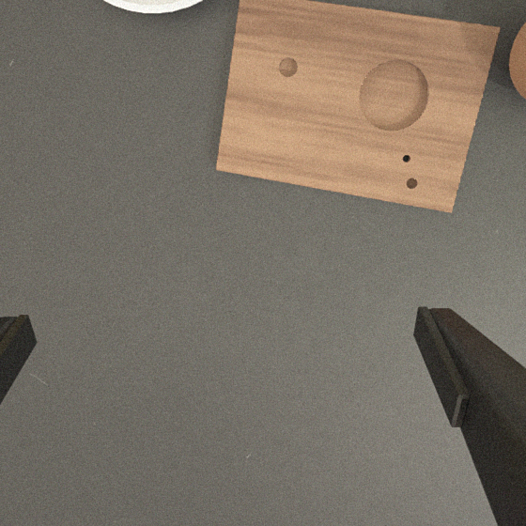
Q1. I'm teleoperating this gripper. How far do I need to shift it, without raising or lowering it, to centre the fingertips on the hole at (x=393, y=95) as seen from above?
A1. Roughly 87 millimeters

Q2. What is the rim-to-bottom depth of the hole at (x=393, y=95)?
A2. Roughly 5 millimeters

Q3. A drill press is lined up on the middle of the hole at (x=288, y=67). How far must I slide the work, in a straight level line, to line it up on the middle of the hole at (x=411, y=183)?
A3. Roughly 106 millimeters

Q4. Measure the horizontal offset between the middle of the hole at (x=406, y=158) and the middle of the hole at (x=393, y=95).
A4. Roughly 39 millimeters

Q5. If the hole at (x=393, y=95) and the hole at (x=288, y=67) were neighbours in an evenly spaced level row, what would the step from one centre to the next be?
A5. Roughly 67 millimeters

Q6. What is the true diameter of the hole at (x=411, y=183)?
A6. Roughly 7 millimeters

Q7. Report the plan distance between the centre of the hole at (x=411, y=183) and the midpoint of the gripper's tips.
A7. Roughly 70 millimeters

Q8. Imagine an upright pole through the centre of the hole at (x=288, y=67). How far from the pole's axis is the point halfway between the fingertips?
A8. Roughly 87 millimeters

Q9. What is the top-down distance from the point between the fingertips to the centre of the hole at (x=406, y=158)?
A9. Roughly 71 millimeters

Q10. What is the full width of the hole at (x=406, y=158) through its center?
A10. Roughly 5 millimeters

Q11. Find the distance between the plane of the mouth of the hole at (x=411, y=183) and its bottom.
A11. Roughly 5 millimeters

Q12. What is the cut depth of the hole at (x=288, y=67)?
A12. Roughly 4 millimeters

